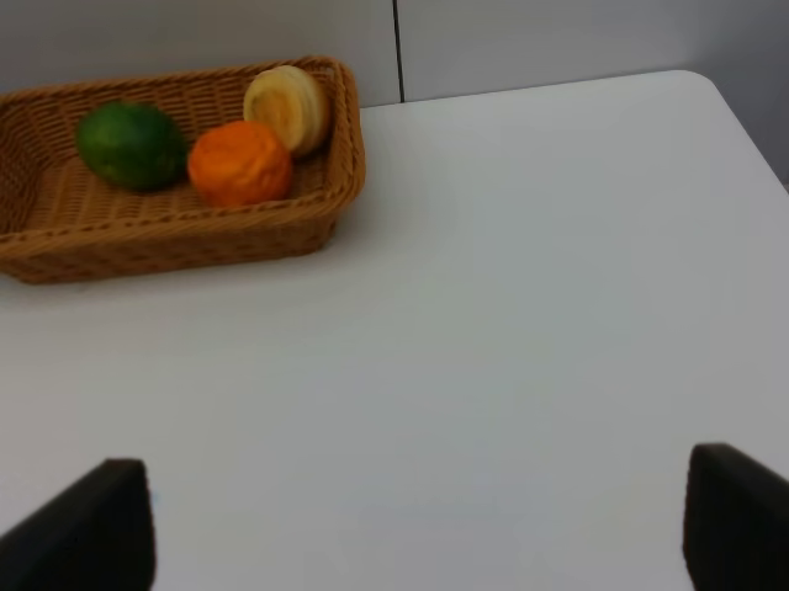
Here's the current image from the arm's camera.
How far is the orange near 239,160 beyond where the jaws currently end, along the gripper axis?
42.9 centimetres
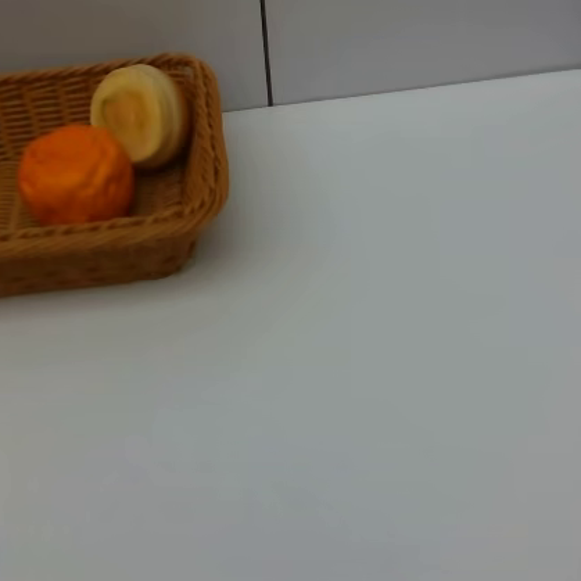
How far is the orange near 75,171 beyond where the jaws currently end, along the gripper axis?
42.8 centimetres
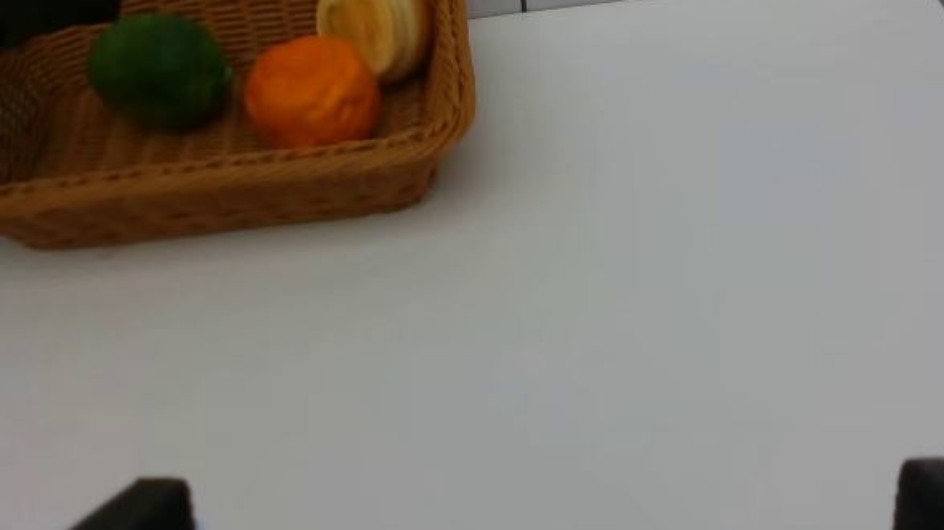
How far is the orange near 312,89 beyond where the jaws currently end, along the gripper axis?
42.8 centimetres
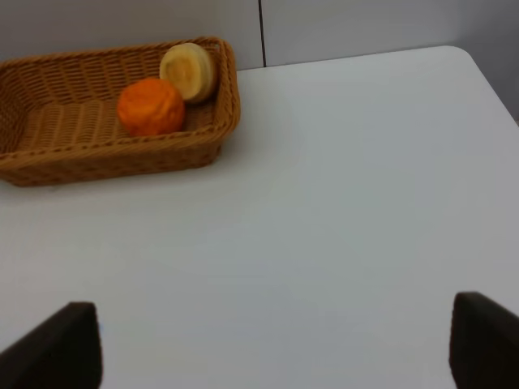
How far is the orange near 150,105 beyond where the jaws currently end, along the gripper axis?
42.8 centimetres
